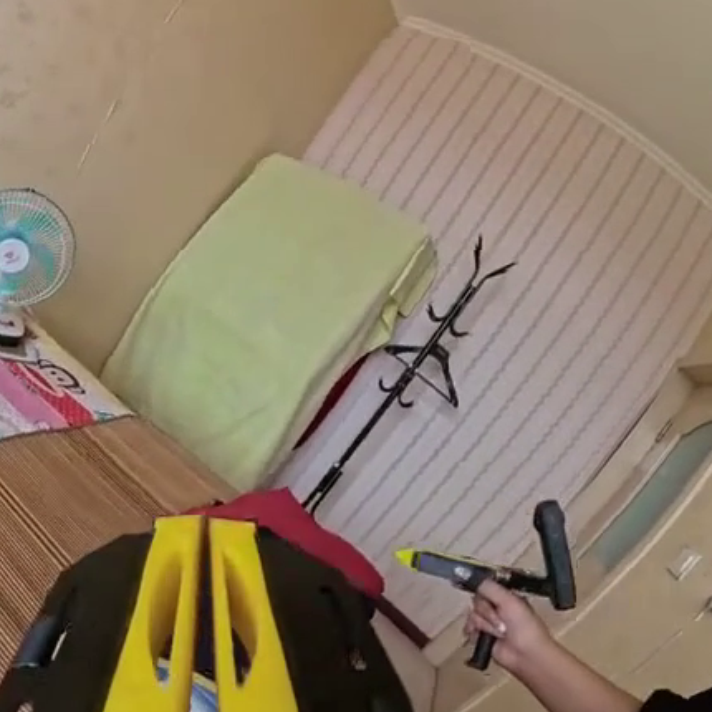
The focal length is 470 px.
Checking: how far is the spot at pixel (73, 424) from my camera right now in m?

Approximately 1.09 m

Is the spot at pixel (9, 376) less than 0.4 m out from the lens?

No

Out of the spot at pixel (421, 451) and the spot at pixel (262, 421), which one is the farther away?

The spot at pixel (421, 451)

